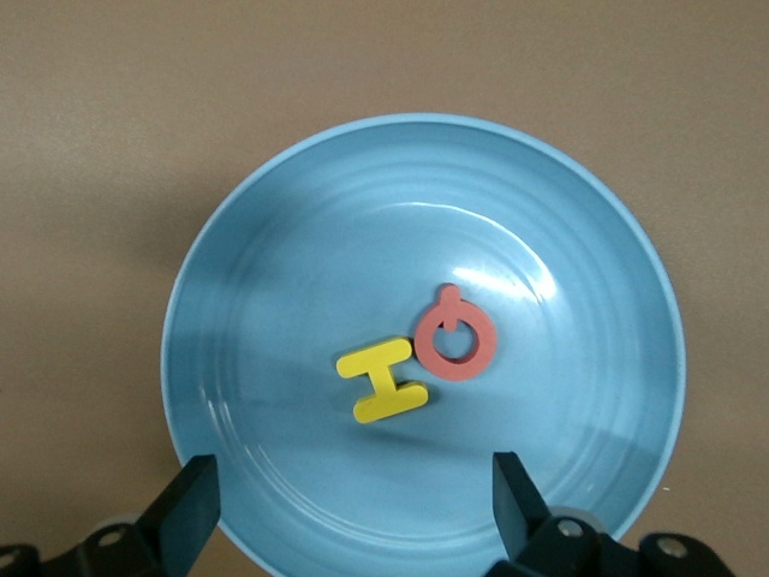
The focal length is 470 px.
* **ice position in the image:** Not in frame
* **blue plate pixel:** (242, 241)
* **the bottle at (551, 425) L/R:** No bottle in this image
